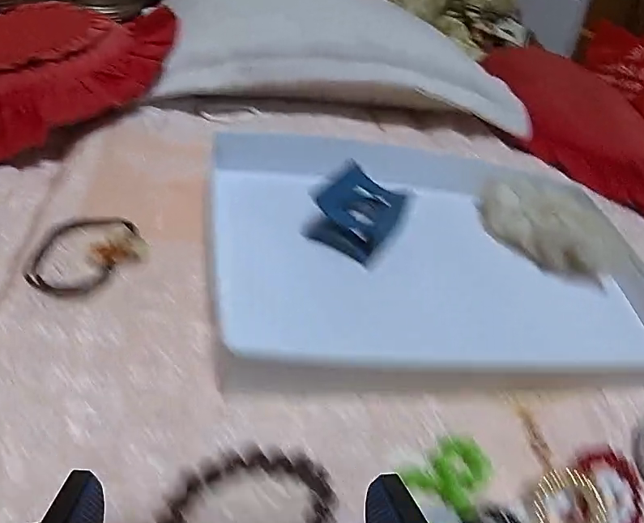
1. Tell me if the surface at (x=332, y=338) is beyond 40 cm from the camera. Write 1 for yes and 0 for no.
0
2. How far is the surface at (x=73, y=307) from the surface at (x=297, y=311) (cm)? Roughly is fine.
~12 cm.
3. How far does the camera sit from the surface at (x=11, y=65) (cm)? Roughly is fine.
~32 cm.
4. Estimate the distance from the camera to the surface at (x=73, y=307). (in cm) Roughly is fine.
~24 cm.
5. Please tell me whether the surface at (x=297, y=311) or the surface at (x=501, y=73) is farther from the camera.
The surface at (x=501, y=73).
